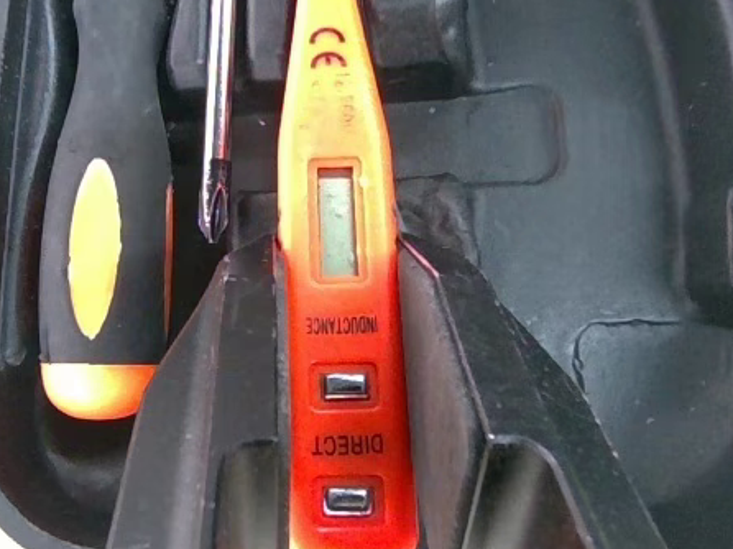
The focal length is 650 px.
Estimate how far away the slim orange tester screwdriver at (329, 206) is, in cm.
9.2
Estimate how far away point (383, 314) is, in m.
0.09
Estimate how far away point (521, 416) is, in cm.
6.1
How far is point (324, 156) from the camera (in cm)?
9.4
